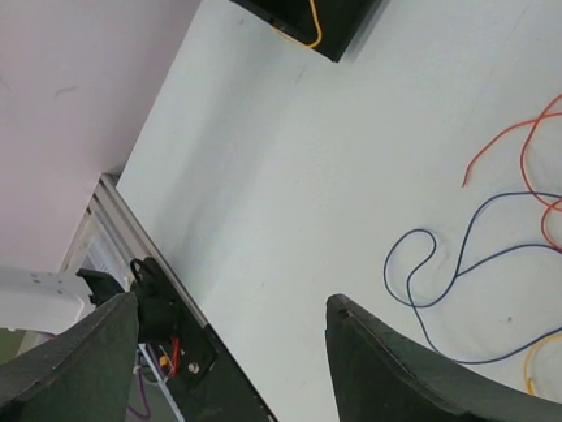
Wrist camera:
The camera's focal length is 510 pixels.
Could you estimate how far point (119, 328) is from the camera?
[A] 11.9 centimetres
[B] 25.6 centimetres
A

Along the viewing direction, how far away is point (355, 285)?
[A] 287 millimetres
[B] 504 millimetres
B

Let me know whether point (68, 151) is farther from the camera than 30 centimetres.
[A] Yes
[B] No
A

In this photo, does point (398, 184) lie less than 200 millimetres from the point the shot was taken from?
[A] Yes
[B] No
B

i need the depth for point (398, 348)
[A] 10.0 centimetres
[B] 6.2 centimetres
A

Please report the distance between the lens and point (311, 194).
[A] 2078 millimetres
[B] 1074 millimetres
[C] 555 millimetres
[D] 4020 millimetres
C

